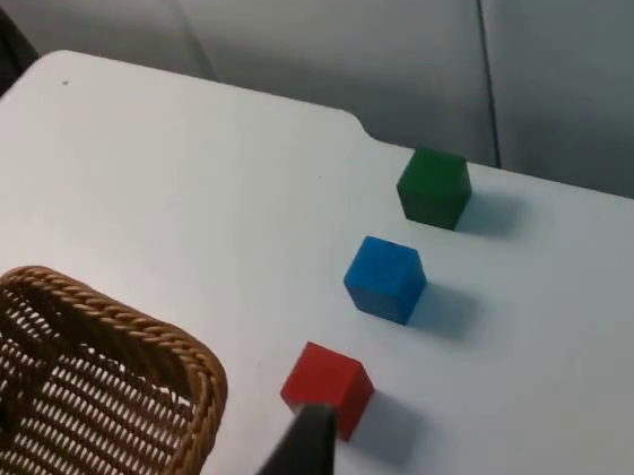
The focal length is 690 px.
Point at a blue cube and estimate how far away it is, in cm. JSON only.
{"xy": [385, 279], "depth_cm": 56.2}
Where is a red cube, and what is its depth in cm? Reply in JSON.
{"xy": [324, 376], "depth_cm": 52.8}
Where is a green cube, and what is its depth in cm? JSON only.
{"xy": [433, 187], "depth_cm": 61.2}
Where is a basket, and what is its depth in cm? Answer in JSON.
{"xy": [114, 396], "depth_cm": 58.1}
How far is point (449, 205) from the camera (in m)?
0.617
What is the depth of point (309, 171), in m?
0.729
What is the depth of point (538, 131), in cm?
70.3
